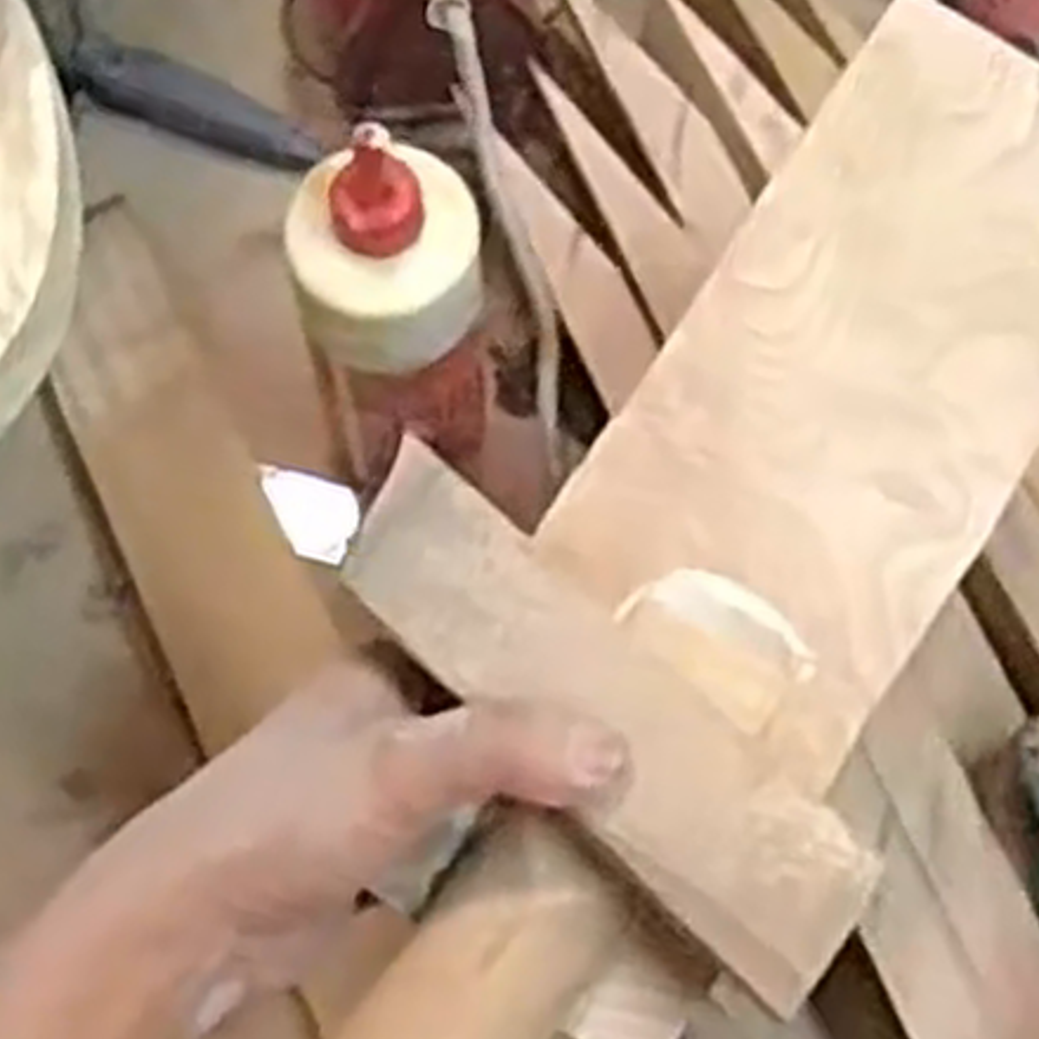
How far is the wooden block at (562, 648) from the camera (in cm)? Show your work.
Endpoints: (366, 520), (842, 946)
Physical span ≈ 16.6 cm
Span in pixels = √((842 - 366)² + (946 - 520)²) = 639 px
Focal length ≈ 1850 px
Distance from the camera = focal length × physical span / span in pixels = 1850 × 16.6 / 639 = 48.1 cm
